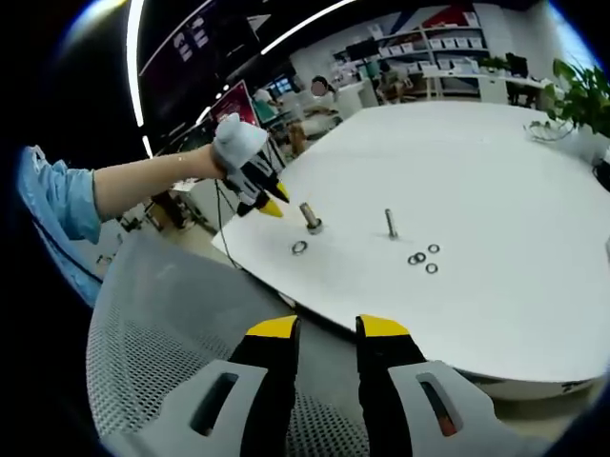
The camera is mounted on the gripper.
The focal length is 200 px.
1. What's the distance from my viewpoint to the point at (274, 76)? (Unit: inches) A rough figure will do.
It's about 143in away.
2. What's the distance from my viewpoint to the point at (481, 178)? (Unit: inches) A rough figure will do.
It's about 13in away.
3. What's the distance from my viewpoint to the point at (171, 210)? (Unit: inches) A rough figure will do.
It's about 134in away.
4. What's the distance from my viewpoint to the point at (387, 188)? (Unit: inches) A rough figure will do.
It's about 17in away.
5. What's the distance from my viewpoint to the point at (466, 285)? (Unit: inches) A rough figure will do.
It's about 8in away.
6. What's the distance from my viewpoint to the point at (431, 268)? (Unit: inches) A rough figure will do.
It's about 10in away.
